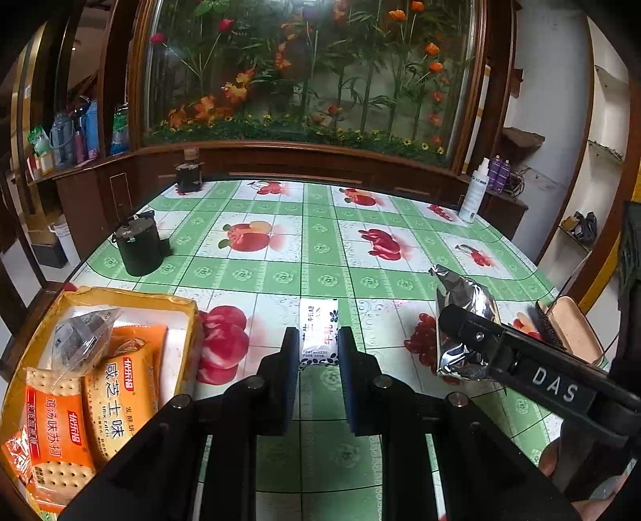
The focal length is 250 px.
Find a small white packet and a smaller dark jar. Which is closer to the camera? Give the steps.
Small white packet: pixel (318, 335), depth ≈ 11.7 cm
Smaller dark jar: pixel (188, 176), depth ≈ 44.1 cm
Depths: 11.7 < 44.1
Closer: small white packet
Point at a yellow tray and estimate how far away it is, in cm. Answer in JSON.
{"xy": [132, 298], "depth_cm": 17.2}
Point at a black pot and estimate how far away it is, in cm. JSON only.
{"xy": [138, 248], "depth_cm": 23.2}
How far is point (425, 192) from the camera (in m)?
1.272
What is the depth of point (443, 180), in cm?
122.0
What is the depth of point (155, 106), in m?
0.872
